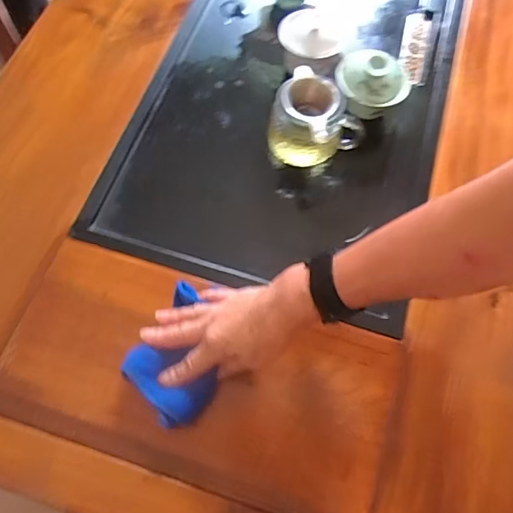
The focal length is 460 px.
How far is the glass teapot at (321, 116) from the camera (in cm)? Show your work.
Edges: (307, 66), (307, 168)
True size ≈ 12.5 cm
Apparent size = 168 − 66 = 102 px
Distance = focal length × true size ÷ apparent size = 460 × 12.5 ÷ 102 = 56.4 cm
